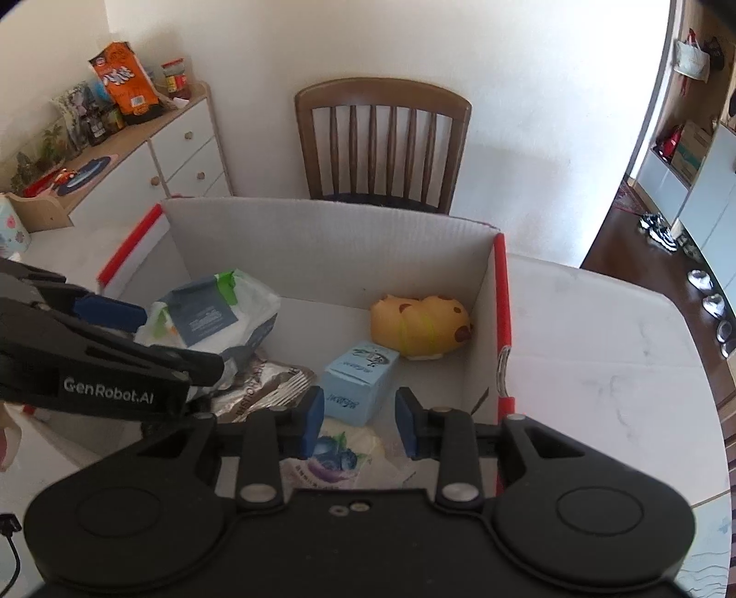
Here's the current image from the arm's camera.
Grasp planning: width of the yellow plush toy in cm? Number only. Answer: 4.3
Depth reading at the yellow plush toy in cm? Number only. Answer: 23.7
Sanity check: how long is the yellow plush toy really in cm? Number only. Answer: 7.4
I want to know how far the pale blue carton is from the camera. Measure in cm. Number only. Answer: 18.9
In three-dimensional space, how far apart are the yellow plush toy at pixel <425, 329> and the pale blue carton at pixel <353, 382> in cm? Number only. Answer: 7.4
